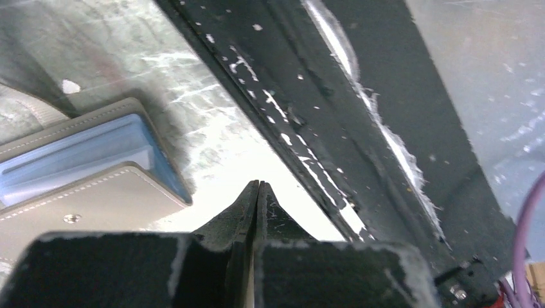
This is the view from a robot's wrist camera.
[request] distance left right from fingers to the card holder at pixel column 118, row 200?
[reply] left by 81 mm
